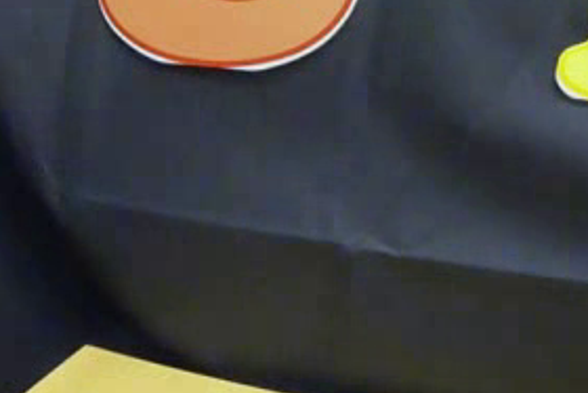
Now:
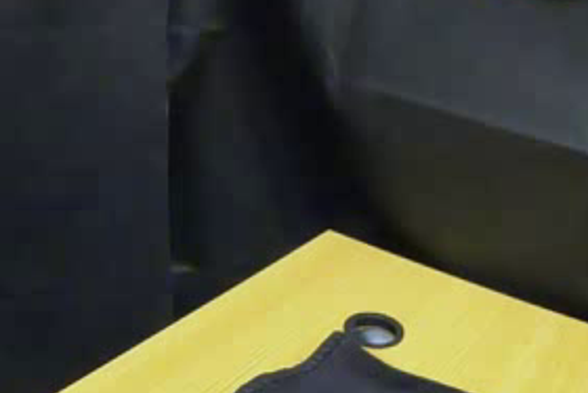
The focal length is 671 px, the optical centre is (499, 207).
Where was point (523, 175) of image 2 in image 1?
[250, 267]
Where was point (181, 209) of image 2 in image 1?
out of view
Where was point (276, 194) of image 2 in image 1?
[35, 309]
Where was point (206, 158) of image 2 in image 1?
out of view
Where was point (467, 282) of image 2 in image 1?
[226, 382]
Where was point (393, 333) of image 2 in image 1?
out of view
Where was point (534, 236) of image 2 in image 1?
[276, 328]
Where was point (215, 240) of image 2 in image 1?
out of view
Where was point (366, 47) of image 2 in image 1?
[77, 152]
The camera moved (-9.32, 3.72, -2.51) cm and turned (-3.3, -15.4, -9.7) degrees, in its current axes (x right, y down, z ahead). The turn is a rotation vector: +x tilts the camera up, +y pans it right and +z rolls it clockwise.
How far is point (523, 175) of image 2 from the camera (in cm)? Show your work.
Match in image 1: (250, 267)
Lens distortion: too large to triangulate
Depth by eye: about 64.5 cm
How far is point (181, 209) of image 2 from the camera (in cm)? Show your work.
Match in image 1: out of view, so can't triangulate
Depth by eye: about 79.8 cm
